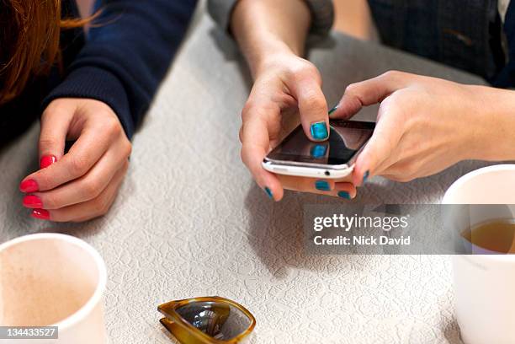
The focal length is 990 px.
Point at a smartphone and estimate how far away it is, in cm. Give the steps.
Location: (321, 152)
Opposite edges: (263, 167), (371, 136)
Size in the image = √((371 - 263)² + (167 - 136)²) = 112 px
Physical size ≈ 7.7 cm
Depth = focal length × physical size / size in the image = 990 × 7.7 / 112 = 68.1 cm
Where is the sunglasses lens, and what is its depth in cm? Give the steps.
Location: (215, 319)
Opposite edges: (177, 309), (248, 326)
Size in the image = √((248 - 177)² + (326 - 309)²) = 73 px
Physical size ≈ 4.9 cm
Depth = focal length × physical size / size in the image = 990 × 4.9 / 73 = 66.5 cm
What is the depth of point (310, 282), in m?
0.697
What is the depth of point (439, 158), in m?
0.756
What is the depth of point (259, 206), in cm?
77.3
